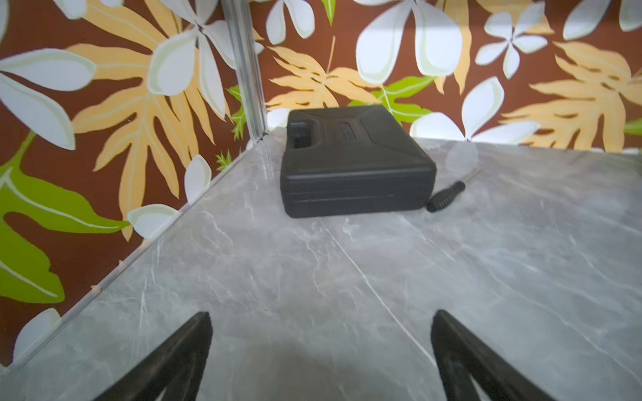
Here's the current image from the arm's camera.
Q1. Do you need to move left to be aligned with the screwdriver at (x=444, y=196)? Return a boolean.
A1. false

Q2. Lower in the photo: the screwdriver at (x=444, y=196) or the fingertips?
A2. the fingertips

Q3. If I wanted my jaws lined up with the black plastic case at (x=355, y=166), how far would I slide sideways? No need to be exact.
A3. right 42 millimeters

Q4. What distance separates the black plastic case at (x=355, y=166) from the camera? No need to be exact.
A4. about 259 millimeters

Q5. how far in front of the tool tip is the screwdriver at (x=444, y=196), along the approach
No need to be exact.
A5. about 198 millimeters

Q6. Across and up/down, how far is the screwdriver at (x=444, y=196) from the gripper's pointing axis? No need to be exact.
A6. right 162 millimeters / down 41 millimeters

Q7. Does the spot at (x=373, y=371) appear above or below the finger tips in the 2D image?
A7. below

